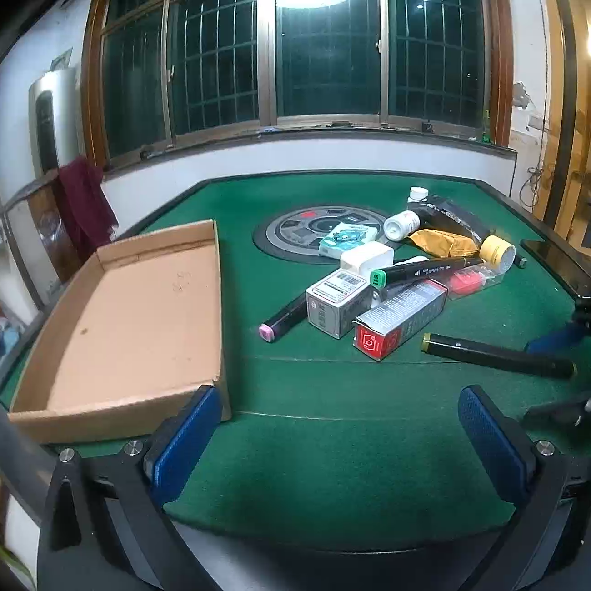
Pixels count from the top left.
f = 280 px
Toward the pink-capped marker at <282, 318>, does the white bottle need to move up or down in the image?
down
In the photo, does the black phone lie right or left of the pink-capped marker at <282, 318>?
right
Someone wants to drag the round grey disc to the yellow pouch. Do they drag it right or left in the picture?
right
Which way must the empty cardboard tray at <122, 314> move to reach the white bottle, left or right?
right
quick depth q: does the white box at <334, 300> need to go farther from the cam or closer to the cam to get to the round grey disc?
farther
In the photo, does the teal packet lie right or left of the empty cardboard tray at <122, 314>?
right
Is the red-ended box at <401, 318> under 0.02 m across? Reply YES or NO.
NO
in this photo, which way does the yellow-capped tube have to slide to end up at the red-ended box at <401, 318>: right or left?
left
